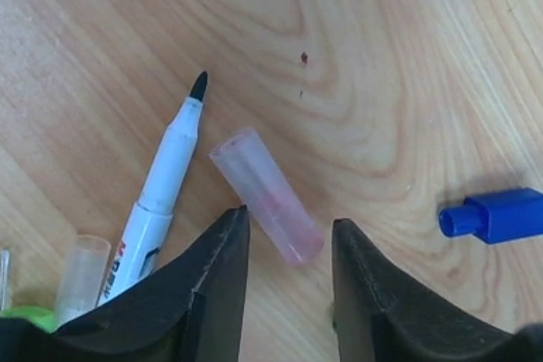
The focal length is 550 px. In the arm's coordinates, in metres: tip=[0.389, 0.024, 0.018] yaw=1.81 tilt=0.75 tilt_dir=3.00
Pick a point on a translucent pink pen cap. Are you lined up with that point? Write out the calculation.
Translucent pink pen cap: at (244, 161)
Going straight down, the gripper lands at: (282, 222)
Gap right in the image ≈ -0.011 m
Gap up in the image ≈ 0.018 m
Image right, in the arm's axes = (cos(yaw), sin(yaw)) = (cos(1.81), sin(1.81)) = (-0.237, 0.972)
Image up, in the arm's axes = (-sin(yaw), cos(yaw)) = (-0.972, -0.237)
Move = gap right × image right + gap up × image up = -0.011 × (-0.237, 0.972) + 0.018 × (-0.972, -0.237) = (-0.015, -0.015) m
Target = tip + move = (0.389, 0.024) + (-0.015, -0.015) = (0.374, 0.009) m
Length of the move = √((-0.015)² + (-0.015)²) = 0.021 m
Lined up (within 0.02 m)? 0.021 ≥ 0.02, so no
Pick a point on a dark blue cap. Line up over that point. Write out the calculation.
Dark blue cap: at (516, 213)
Going straight down, the gripper lands at: (282, 222)
Gap right in the image ≈ 0.069 m
Gap up in the image ≈ 0.001 m
Image right, in the arm's axes = (cos(yaw), sin(yaw)) = (cos(1.81), sin(1.81)) = (-0.237, 0.972)
Image up, in the arm's axes = (-sin(yaw), cos(yaw)) = (-0.972, -0.237)
Move = gap right × image right + gap up × image up = 0.069 × (-0.237, 0.972) + 0.001 × (-0.972, -0.237) = (-0.017, 0.067) m
Target = tip + move = (0.389, 0.024) + (-0.017, 0.067) = (0.372, 0.091) m
Length of the move = √((-0.017)² + 0.067²) = 0.069 m
Lined up before moving (within 0.02 m)? 0.069 ≥ 0.02, so no
